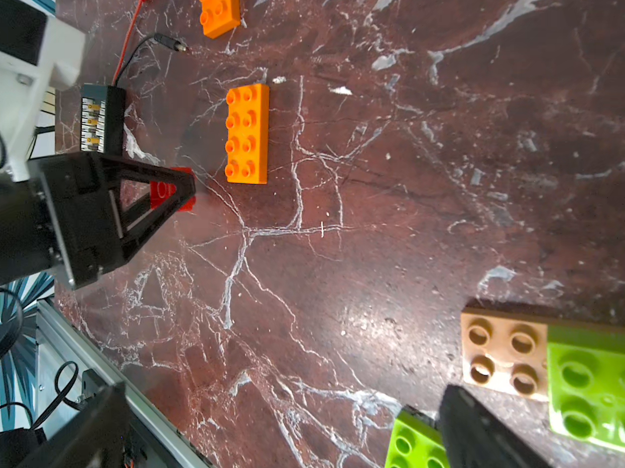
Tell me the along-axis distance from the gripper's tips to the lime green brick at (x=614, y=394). 14 mm
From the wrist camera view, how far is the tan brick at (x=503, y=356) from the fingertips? 112 mm
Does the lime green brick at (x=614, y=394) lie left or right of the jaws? right
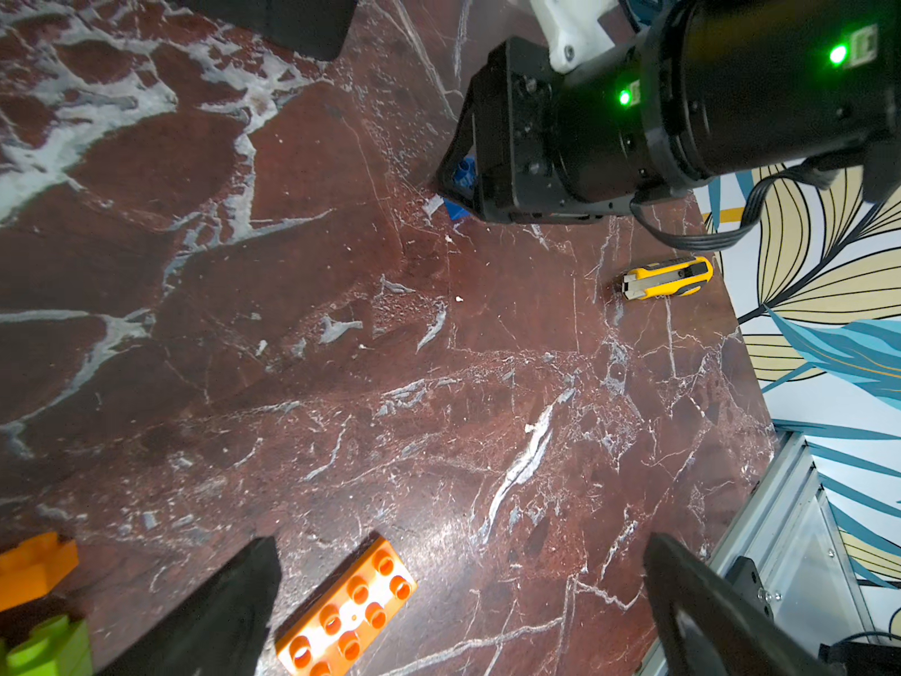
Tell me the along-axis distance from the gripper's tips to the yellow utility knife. 300 mm
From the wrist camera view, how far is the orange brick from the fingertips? 130 mm
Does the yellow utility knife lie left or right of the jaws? right
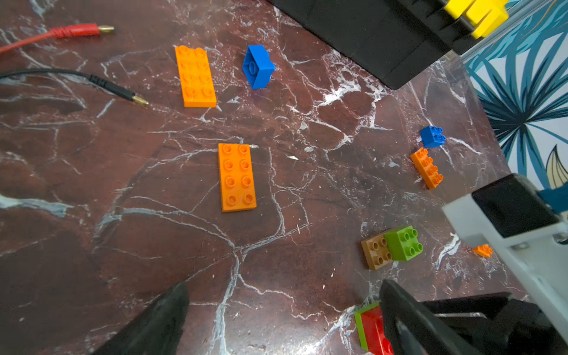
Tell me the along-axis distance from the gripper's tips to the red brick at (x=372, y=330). 48 mm
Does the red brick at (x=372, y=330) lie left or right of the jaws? right
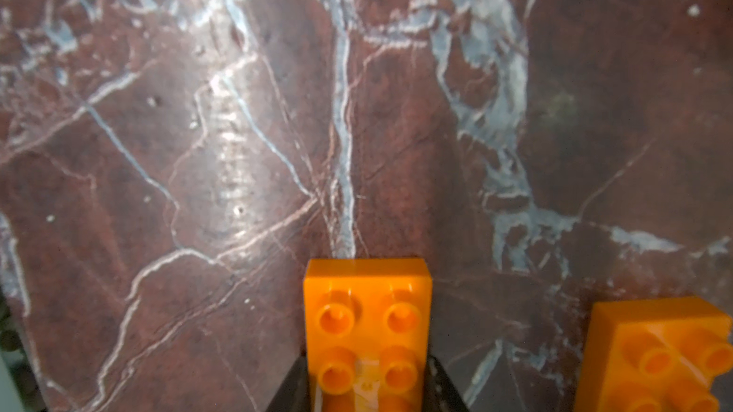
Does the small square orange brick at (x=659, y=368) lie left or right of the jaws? right
